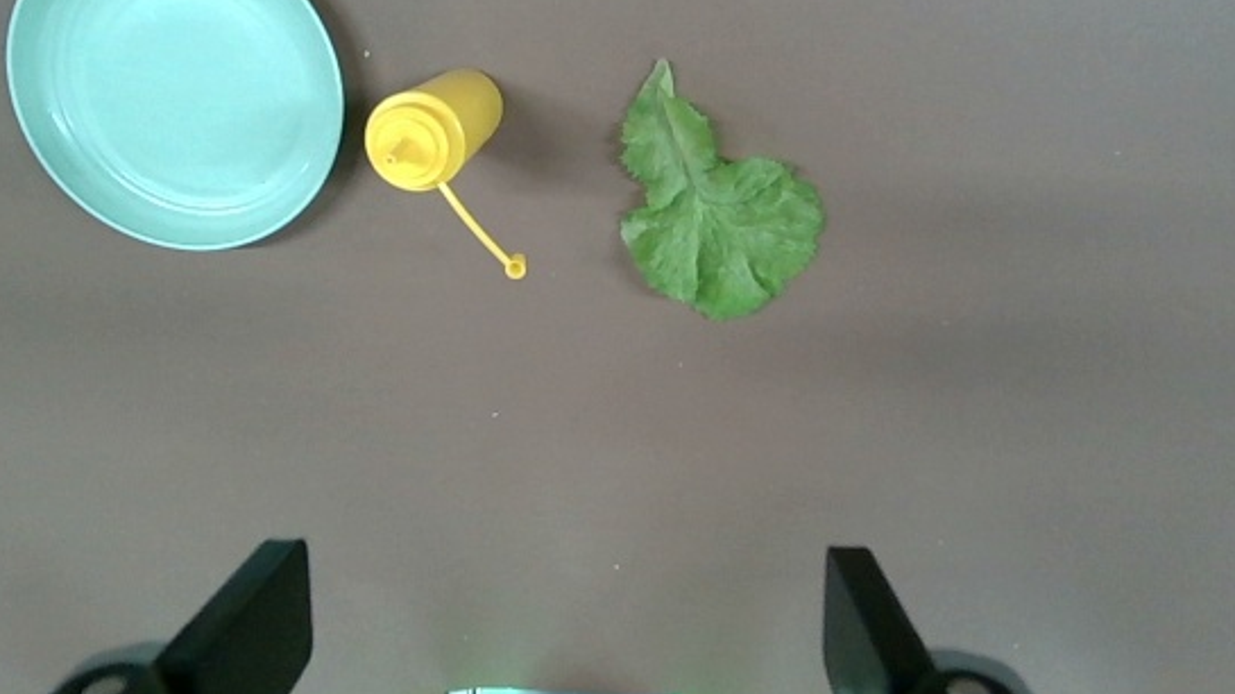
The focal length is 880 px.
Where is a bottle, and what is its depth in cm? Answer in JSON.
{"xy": [429, 134], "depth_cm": 39.8}
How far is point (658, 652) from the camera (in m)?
0.674
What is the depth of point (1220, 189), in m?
0.564
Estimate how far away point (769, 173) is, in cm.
54.7
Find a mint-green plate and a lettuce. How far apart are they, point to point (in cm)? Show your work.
Mint-green plate: at (175, 78), depth ≈ 53.7 cm
Lettuce: at (714, 207), depth ≈ 55.7 cm
Offset across the image ≈ 34.3 cm
Depth offset = 55.7 - 53.7 = 2.0 cm
Straight-line distance = sqrt(offset across the image^2 + depth offset^2) = sqrt(34.3^2 + 2.0^2) = 34.4 cm
